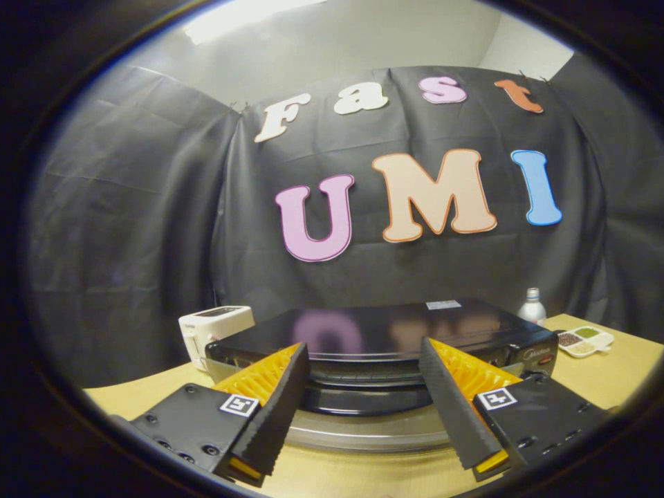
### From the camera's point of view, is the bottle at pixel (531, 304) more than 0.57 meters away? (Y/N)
N.

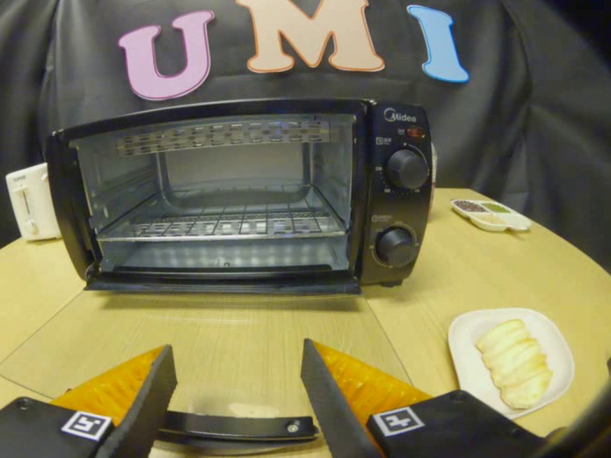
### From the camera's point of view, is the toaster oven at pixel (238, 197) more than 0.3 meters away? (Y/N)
Y.

